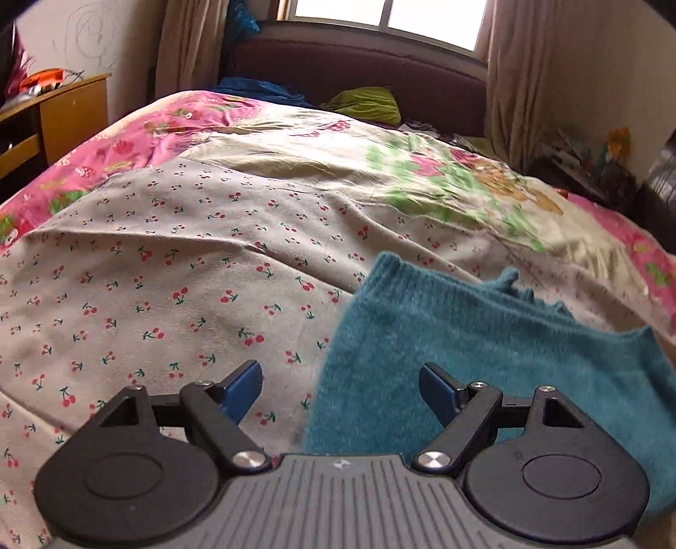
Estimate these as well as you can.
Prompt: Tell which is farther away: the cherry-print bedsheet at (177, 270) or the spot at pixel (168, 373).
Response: The cherry-print bedsheet at (177, 270)

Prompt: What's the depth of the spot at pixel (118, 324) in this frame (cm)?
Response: About 20.4 centimetres

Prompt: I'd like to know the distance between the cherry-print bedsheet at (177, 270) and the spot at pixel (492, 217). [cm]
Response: About 46.3 centimetres

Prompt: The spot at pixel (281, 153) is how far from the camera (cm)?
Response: About 46.1 centimetres

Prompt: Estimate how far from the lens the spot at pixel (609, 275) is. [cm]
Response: About 43.6 centimetres

